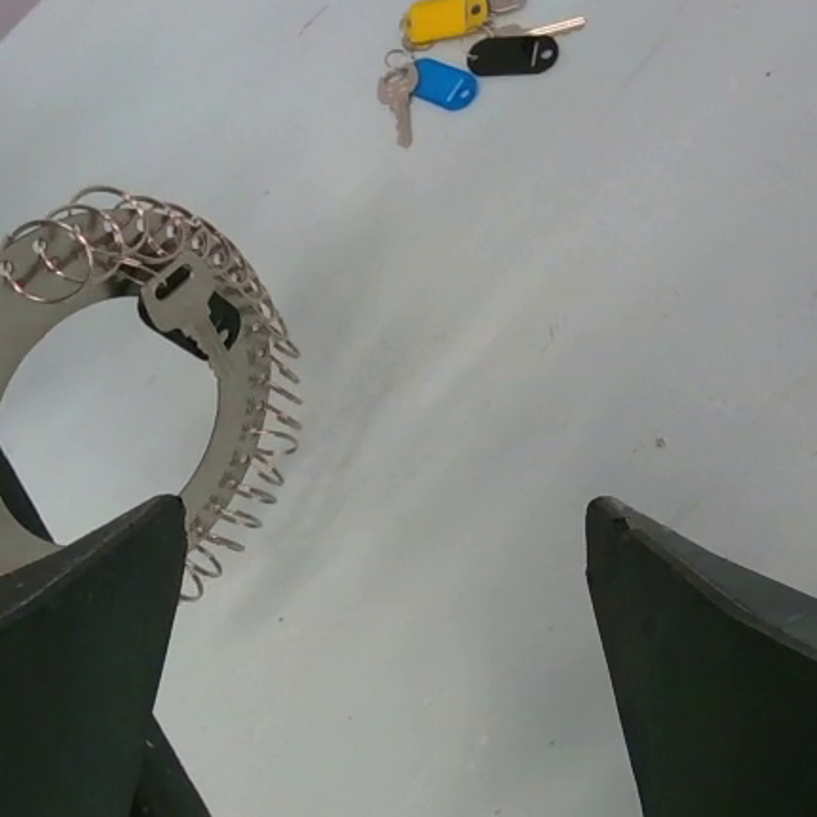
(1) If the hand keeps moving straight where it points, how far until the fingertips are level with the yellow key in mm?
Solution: Roughly 348 mm ahead of the tips.
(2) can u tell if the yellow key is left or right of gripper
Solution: The answer is right.
